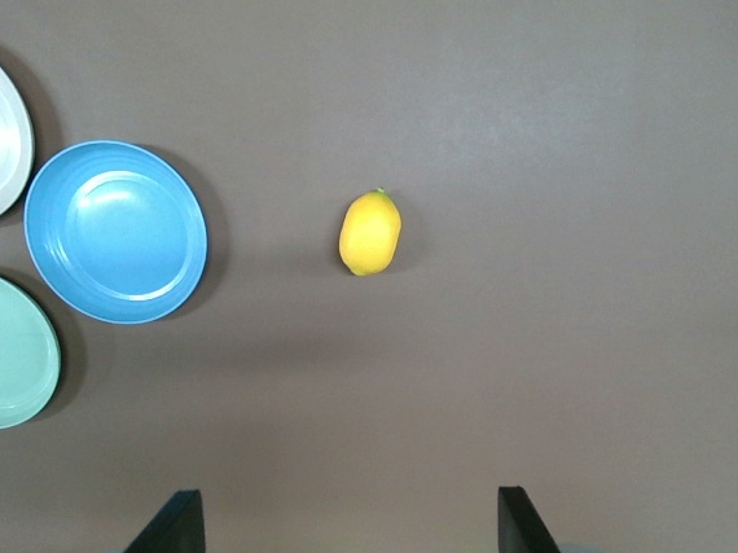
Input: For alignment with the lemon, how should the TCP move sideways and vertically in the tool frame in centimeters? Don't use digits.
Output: zero centimetres right, eleven centimetres up
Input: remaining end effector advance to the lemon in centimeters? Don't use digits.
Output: thirty-five centimetres
